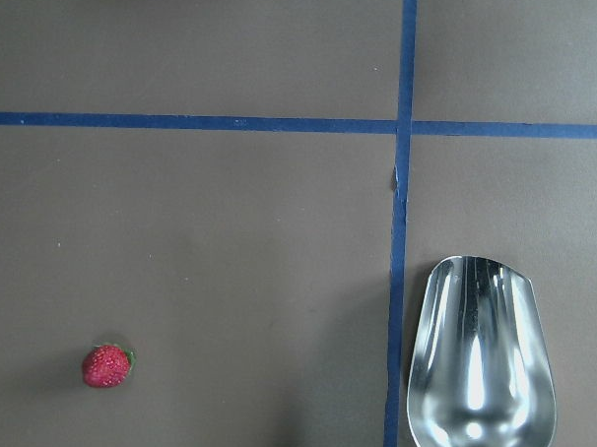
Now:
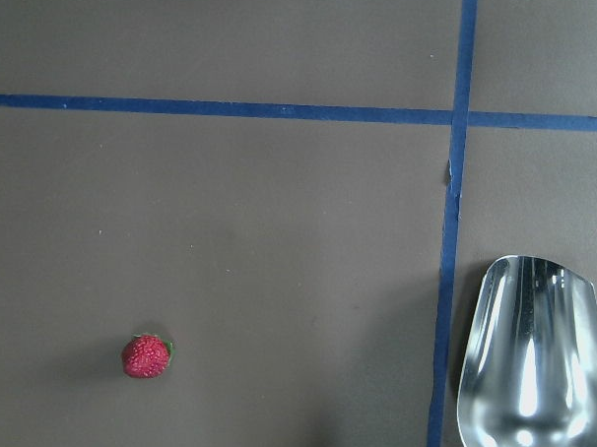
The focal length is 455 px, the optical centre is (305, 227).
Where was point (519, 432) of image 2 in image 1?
[468, 425]
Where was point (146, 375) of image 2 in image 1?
[106, 384]
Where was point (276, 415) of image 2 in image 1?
[237, 419]
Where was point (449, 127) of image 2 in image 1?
[394, 136]
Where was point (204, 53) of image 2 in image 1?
[158, 69]
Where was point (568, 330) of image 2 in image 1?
[510, 325]
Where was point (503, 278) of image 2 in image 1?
[448, 277]
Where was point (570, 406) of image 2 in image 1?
[515, 397]
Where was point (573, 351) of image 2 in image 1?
[515, 345]
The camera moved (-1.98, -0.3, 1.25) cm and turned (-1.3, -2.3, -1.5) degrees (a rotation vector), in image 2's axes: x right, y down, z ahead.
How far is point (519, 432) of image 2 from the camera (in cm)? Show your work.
Same point in image 1: (468, 425)
Lens distortion: small
With the camera's turn undone = (468, 425) rotated by (1.3, 2.3, 1.5) degrees = (482, 420)
Disparity in x = 482 − 519 = -37 px
Pixels from centre = 482 − 305 = 177 px
Depth = (focal length × move right − pixels from centre × move ahead) ÷ disparity = (455 × (-1.98) − 177 × 1.25) ÷ (-37) = (-900.9 − 221.25) ÷ (-37) = -1122.15 ÷ (-37) = 30.3 cm
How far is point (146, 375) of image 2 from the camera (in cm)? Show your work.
Same point in image 1: (106, 384)
Lens distortion: small
With the camera's turn undone = (106, 384) rotated by (1.3, 2.3, 1.5) degrees = (125, 365)
Disparity in x = 125 − 146 = -21 px
Pixels from centre = 125 − 305 = -180 px
Depth = (focal length × move right − pixels from centre × move ahead) ÷ disparity = (455 × (-1.98) − (-180) × 1.25) ÷ (-21) = (-900.9 − (-225)) ÷ (-21) = -675.9 ÷ (-21) = 32.2 cm
